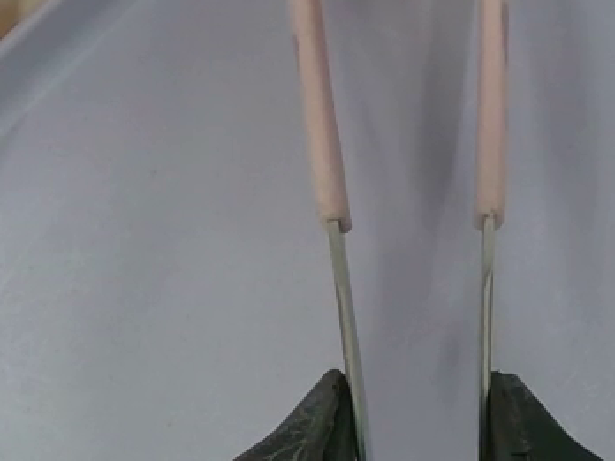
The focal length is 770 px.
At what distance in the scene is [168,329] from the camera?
0.195 metres

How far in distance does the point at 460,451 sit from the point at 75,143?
4.72 inches

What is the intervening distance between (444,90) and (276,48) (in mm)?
42

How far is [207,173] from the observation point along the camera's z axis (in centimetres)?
19.4

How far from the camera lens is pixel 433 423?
7.27 inches

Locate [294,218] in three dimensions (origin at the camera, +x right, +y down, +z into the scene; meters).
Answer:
(-0.002, -0.003, 0.190)

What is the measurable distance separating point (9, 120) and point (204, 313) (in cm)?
6.5

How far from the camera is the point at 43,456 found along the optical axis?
199 millimetres

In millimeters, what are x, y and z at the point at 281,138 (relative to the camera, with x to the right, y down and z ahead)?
(-5, -22, 191)

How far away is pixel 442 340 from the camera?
0.605ft

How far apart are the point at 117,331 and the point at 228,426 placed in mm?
36

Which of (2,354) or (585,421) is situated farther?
(2,354)

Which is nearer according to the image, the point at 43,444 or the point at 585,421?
the point at 585,421

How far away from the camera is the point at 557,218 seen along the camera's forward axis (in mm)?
180

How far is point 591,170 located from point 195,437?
117 millimetres

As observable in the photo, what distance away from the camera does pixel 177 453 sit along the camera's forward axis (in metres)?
0.194

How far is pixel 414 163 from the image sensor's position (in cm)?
18.6

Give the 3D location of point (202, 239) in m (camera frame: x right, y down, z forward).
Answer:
(-0.025, 0.002, 0.194)

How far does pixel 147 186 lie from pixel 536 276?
97mm

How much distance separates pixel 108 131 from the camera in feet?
0.647
